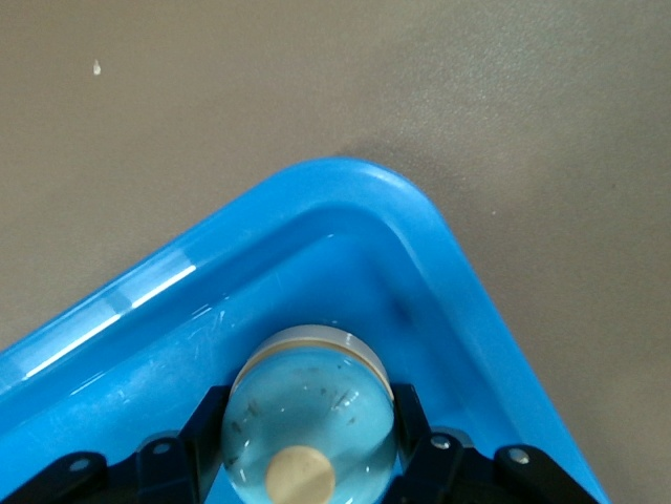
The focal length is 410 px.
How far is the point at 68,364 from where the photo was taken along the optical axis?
129 millimetres

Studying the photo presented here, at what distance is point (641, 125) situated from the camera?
14.1cm

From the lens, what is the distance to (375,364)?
14.0cm

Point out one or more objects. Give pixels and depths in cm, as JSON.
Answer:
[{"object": "pale blue bell", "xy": [309, 421], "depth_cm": 11.8}]

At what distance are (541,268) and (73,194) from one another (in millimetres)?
178

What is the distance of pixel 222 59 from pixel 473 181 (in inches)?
3.95

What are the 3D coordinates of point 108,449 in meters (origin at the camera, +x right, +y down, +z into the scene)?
(-0.091, 0.078, 0.160)

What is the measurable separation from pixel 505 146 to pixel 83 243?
0.532 feet

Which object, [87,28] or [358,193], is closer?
[358,193]

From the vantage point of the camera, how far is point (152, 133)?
14.9 centimetres

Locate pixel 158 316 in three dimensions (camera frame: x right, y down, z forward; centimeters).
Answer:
(-6.0, 2.1, 13.5)

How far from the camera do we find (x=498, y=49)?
0.461 feet

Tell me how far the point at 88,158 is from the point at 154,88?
0.119 ft

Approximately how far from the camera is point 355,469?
0.387 feet

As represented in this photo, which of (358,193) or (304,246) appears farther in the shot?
(304,246)

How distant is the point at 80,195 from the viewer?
0.153 metres

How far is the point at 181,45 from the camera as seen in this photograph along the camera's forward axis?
0.476 feet
